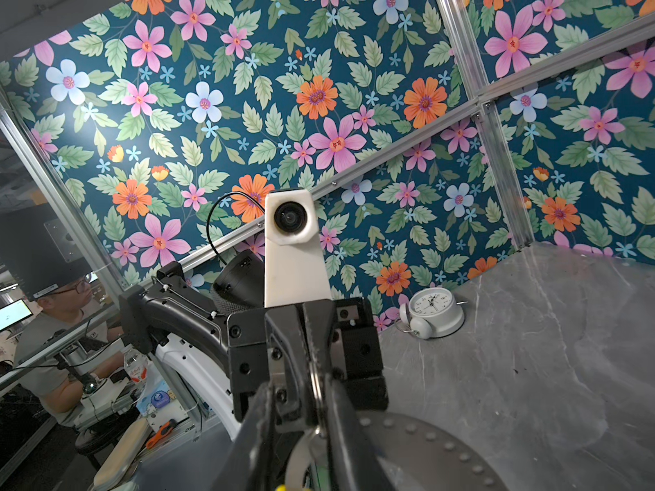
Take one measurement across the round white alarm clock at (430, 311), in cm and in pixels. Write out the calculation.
True size ≈ 11.4 cm
Edge pixels: (428, 288), (434, 337)
Size in the image = sqrt((434 - 428)^2 + (337 - 288)^2) = 49 px
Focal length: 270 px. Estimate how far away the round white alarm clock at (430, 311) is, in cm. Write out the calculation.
Depth = focal length * true size / size in the image = 270 * 11.4 / 49 = 62.8 cm
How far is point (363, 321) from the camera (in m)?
0.198
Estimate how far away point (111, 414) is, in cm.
111.4
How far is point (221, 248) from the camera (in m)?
0.690
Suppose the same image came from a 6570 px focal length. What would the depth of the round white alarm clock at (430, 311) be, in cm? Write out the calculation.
Depth = focal length * true size / size in the image = 6570 * 11.4 / 49 = 1528.5 cm
